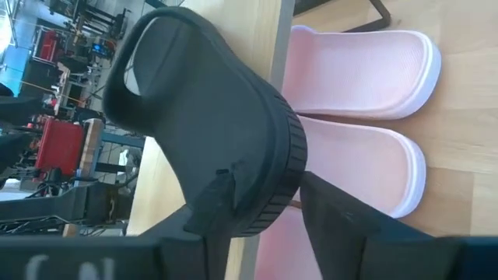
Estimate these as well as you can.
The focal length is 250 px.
**Question:** From the wrist camera view, how far is the soft-looking pink slide @ column 362, row 75 from the fingertips?
Options: 17cm | 143cm | 70cm | 35cm
**Answer:** 17cm

